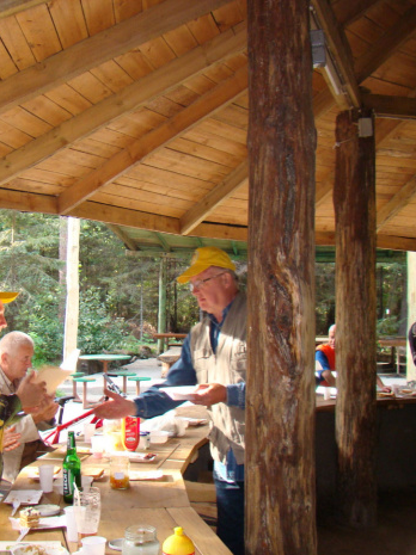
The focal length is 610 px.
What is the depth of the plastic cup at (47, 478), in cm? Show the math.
Edge pixels: (46, 464), (47, 493)
Physical span ≈ 15.1 cm
Span in the image = √((47 - 46)² + (493 - 464)²) = 29 px
Distance from the camera = focal length × physical span / span in the image = 610 × 15.1 / 29 = 317.6 cm
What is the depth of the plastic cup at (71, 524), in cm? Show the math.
Edge pixels: (68, 506), (73, 542)
Physical span ≈ 15.2 cm
Span in the image = √((73 - 68)² + (542 - 506)²) = 36 px
Distance from the camera = focal length × physical span / span in the image = 610 × 15.2 / 36 = 257.6 cm
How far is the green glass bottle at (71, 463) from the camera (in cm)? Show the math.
Edge pixels: (70, 431), (71, 503)
Physical span ≈ 36.4 cm
Span in the image = √((71 - 70)² + (503 - 431)²) = 72 px
Distance from the camera = focal length × physical span / span in the image = 610 × 36.4 / 72 = 308.4 cm
